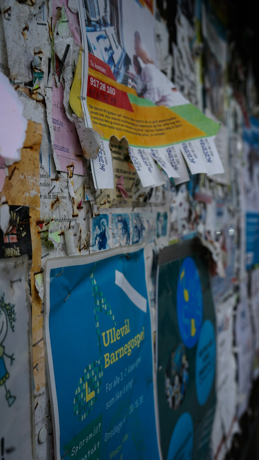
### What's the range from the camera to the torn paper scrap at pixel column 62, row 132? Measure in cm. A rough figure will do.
About 47 cm.

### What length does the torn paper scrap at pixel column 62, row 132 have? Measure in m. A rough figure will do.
About 0.12 m.

